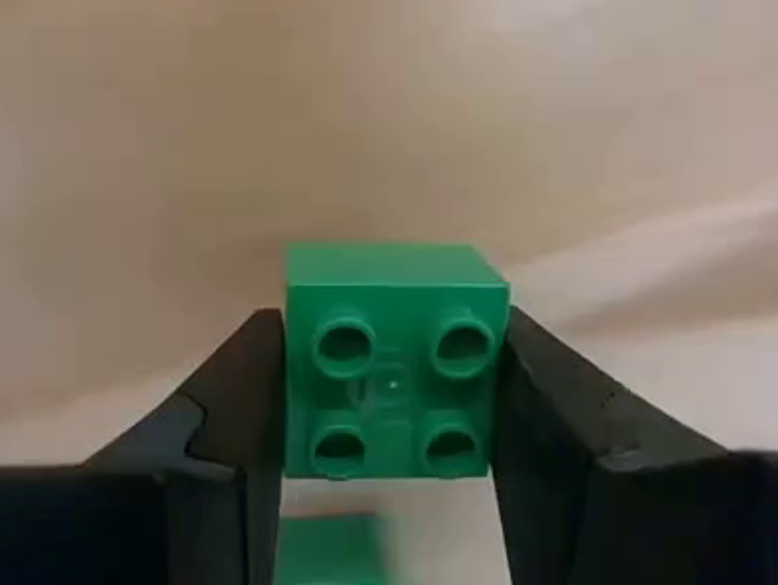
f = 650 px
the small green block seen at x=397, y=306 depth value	3.5 in.
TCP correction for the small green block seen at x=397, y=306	0.0 in right, then 0.6 in up.
